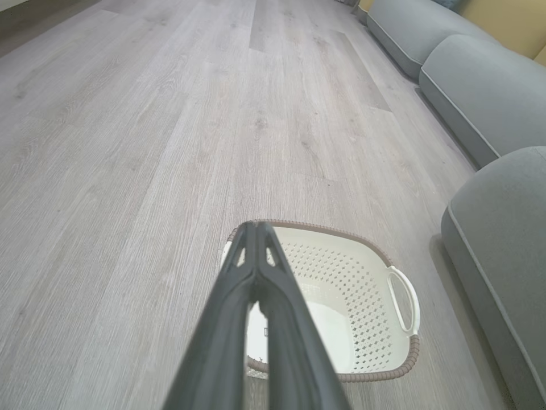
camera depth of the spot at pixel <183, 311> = 50.5 cm.
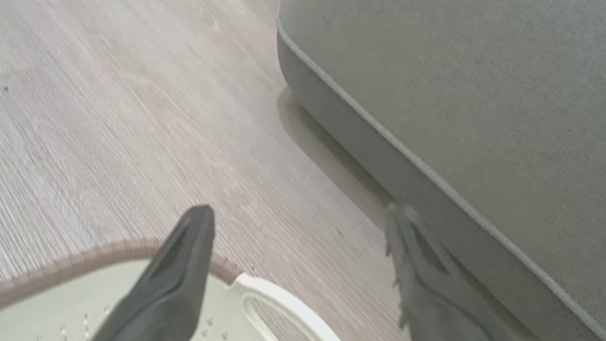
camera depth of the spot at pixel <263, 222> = 48.9 cm.
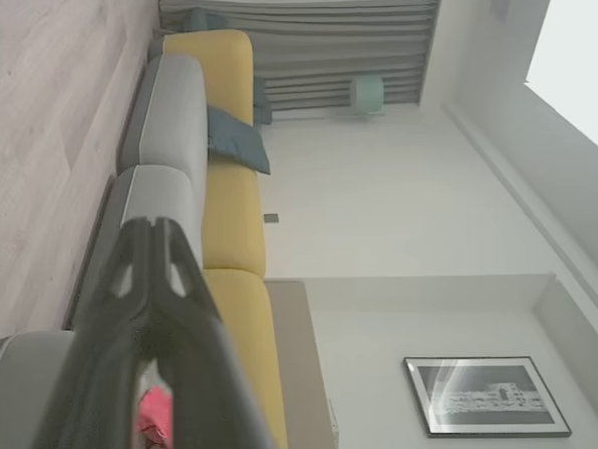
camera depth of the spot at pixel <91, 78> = 170.2 cm.
